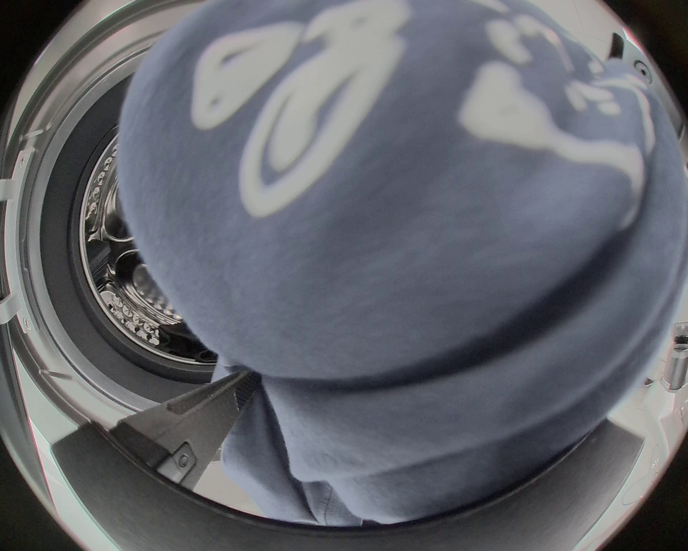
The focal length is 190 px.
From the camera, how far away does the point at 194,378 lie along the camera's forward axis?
0.15 meters
